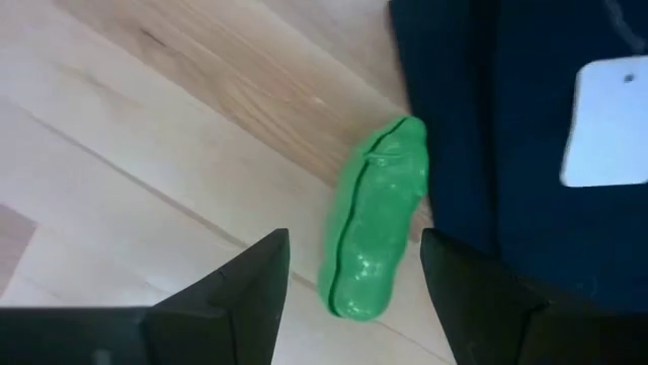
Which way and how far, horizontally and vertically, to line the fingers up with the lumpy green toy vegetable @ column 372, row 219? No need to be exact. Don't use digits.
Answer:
Right by six millimetres / up by two millimetres
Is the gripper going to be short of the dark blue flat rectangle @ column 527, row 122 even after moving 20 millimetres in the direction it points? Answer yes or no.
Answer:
Yes
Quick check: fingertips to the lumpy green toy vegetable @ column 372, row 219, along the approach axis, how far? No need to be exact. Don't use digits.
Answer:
Twelve millimetres
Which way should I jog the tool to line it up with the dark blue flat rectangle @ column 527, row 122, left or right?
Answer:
Right
